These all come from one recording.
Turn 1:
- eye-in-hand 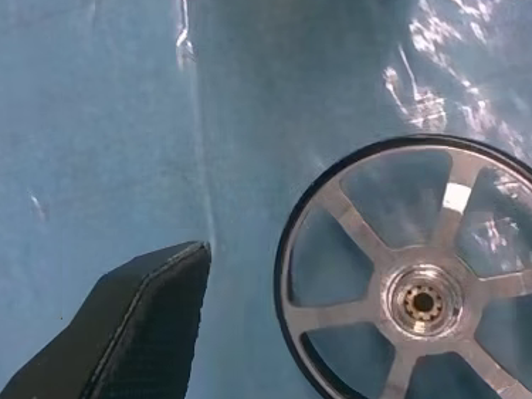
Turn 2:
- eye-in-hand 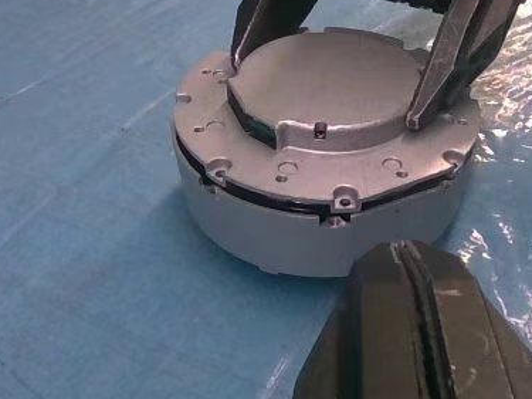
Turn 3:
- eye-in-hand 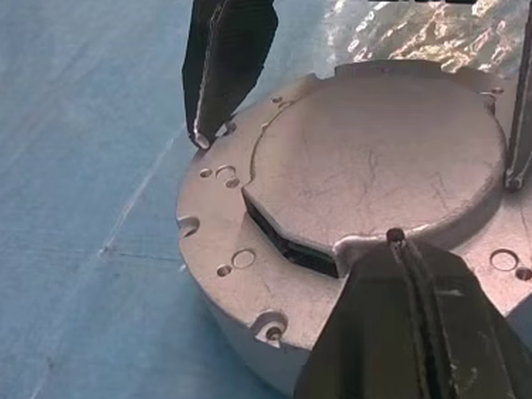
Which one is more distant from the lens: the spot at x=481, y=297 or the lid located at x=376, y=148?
lid located at x=376, y=148

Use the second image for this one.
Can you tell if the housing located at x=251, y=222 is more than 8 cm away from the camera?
yes

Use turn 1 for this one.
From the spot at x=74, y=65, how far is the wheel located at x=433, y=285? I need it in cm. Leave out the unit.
15.5

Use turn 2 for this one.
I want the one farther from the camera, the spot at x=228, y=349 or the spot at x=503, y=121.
spot at x=503, y=121

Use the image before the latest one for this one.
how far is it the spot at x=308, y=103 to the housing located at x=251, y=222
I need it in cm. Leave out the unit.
3.8

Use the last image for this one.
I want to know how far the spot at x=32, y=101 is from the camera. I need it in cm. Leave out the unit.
24.8

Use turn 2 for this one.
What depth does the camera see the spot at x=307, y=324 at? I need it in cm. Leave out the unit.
15.9

